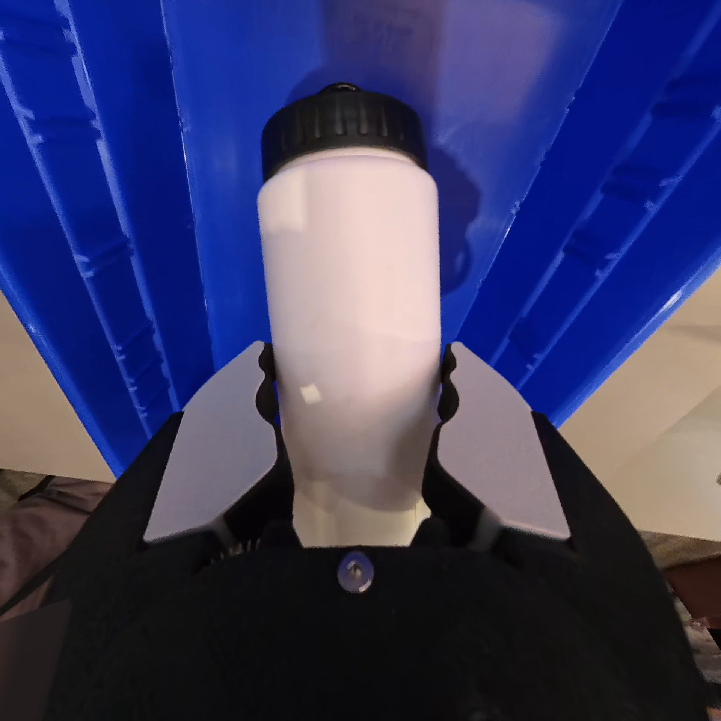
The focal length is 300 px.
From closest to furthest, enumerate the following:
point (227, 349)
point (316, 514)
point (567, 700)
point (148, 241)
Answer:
point (567, 700) → point (316, 514) → point (148, 241) → point (227, 349)

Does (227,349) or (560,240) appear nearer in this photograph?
(560,240)

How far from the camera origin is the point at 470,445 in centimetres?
7.8

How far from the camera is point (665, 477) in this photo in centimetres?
35.8

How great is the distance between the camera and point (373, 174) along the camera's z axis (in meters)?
0.090

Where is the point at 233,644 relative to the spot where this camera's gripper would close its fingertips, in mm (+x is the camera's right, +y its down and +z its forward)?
(-16, 46, -103)

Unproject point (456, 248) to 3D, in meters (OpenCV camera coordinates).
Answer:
(0.058, -0.068, 0.183)

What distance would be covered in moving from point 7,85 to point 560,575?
18.5 cm

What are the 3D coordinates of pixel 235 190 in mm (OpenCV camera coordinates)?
(-71, -96, 171)

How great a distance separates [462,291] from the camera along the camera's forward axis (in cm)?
19.9

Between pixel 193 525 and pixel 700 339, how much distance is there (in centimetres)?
31.4

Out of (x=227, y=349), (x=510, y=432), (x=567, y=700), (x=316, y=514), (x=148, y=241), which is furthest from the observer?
(x=227, y=349)

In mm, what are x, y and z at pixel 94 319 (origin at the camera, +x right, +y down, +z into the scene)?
(-119, -18, 135)

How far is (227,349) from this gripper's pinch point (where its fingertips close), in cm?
14.5

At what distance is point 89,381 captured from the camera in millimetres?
142

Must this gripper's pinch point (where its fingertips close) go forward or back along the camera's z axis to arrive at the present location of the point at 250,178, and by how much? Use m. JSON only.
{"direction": "forward", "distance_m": 0.021}

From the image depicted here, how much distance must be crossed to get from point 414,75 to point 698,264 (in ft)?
0.439

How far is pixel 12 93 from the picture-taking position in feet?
0.293

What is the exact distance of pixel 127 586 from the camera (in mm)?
52

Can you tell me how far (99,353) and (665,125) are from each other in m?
0.237

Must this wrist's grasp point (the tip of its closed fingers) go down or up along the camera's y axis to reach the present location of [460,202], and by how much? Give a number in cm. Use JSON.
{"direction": "up", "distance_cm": 8.1}

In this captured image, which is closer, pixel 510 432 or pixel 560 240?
pixel 510 432

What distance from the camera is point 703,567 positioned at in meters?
1.942

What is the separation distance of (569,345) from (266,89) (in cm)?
17.8

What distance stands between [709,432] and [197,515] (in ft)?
1.523

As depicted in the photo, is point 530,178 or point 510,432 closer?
point 510,432

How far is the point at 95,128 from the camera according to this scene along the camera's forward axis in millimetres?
114
